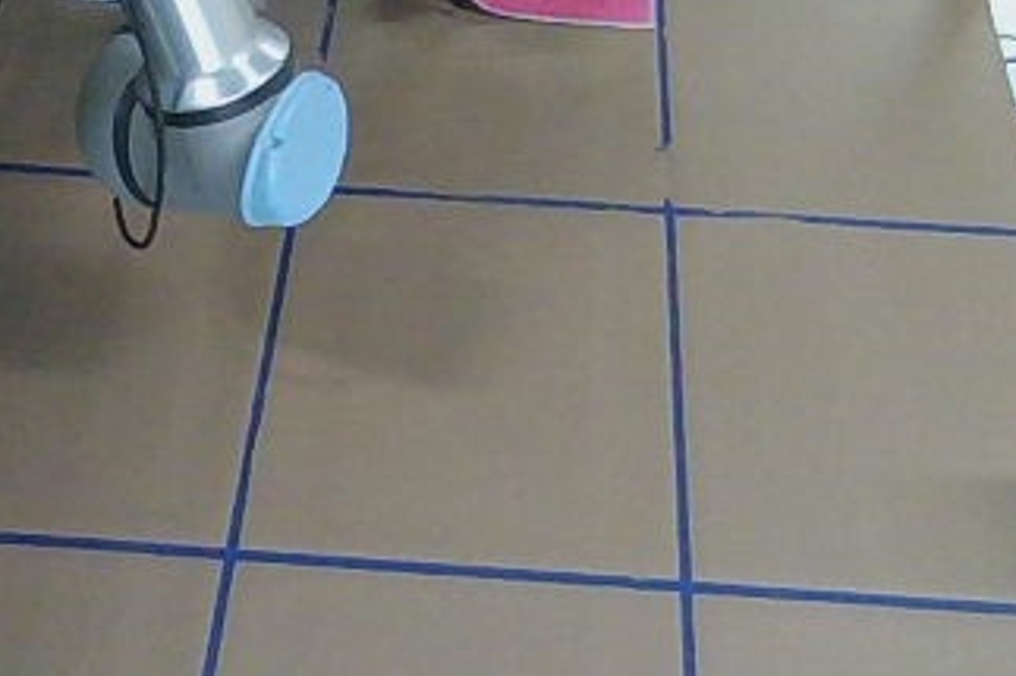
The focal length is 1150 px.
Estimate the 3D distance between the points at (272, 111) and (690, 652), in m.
0.572
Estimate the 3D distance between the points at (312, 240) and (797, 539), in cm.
55.7
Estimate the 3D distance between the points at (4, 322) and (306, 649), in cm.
45.3
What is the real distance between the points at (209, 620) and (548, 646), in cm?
29.1
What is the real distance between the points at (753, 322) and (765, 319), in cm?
1.3
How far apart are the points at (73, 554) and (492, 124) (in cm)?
62.6
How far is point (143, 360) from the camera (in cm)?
113.1
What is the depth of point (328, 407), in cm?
110.3
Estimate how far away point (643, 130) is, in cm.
130.1
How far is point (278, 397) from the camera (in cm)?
111.0
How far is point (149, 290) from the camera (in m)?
1.180
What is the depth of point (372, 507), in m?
1.048
